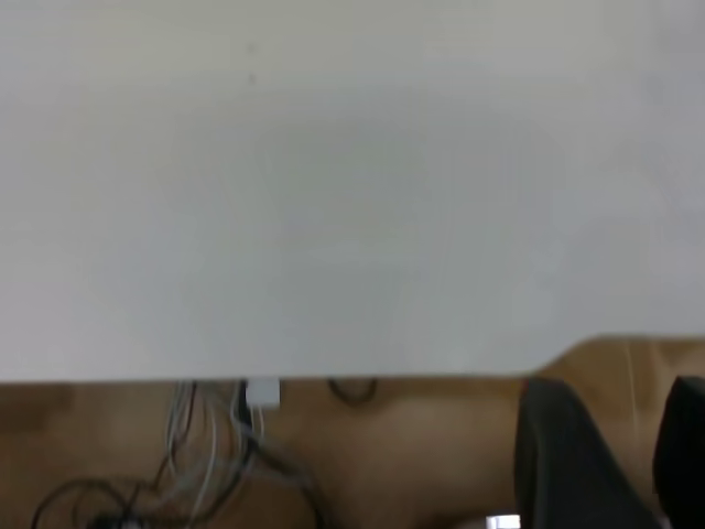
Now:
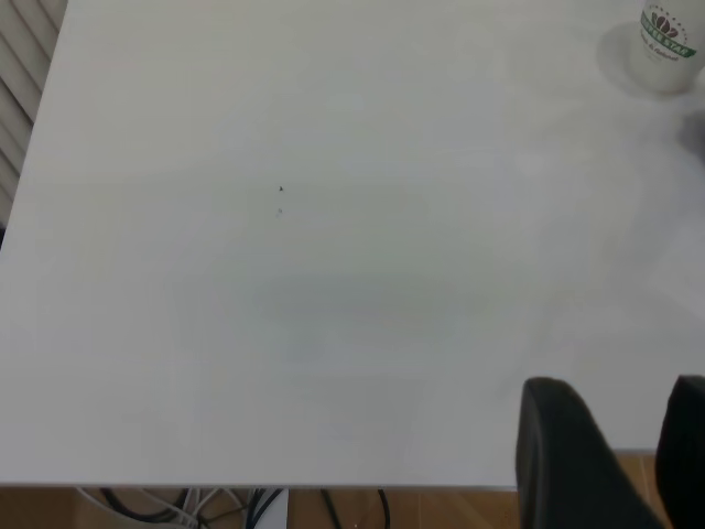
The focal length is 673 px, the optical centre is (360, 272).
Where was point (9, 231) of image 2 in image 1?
out of view
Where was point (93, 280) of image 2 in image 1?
[54, 166]
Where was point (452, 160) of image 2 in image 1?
[444, 18]
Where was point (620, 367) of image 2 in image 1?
[616, 249]
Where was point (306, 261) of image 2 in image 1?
[285, 142]
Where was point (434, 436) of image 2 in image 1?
[423, 325]
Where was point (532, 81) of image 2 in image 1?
out of view
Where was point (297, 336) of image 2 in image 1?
[280, 225]
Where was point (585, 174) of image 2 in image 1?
[591, 33]
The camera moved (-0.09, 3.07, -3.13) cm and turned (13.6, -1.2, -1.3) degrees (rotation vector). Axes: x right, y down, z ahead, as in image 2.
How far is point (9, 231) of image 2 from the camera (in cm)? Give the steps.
Same point in image 1: out of view, so can't triangulate
Depth: about 55.3 cm
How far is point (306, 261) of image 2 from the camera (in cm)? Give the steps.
Same point in image 1: (285, 142)
Lens distortion: small
Corrected for the turn = (285, 142) rotated by (-13.6, 1.2, 1.3) degrees = (302, 302)
Shift in y = 302 - 261 = 41 px
Pixels from centre = 302 - 272 = 30 px
Depth = (focal length * move down - pixels from centre * move ahead) / shift = (673 * 3.07 - 30 * (-3.13)) / 41 = (2066.11 - (-93.9)) / 41 = 2160.01 / 41 = 52.7 cm
